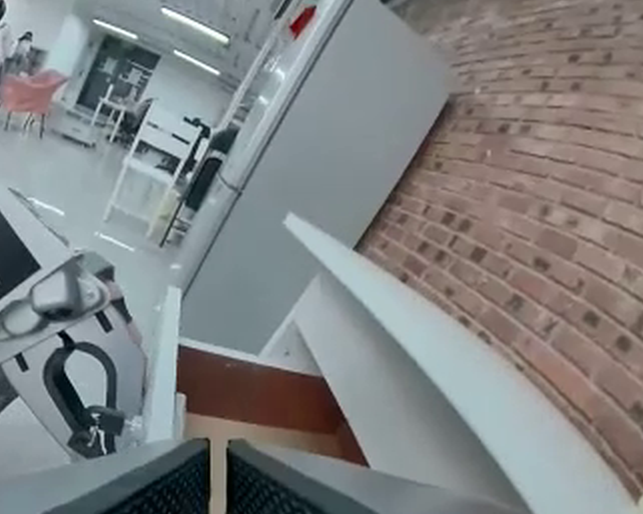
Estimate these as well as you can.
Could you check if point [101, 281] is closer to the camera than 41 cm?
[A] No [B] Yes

B

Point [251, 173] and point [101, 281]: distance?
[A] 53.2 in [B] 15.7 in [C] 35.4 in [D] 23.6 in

C

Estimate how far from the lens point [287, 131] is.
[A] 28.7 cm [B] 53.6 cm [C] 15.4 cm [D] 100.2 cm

D

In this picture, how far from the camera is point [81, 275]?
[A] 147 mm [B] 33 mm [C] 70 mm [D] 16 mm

A

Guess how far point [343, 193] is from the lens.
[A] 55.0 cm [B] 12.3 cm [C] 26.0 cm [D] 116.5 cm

D

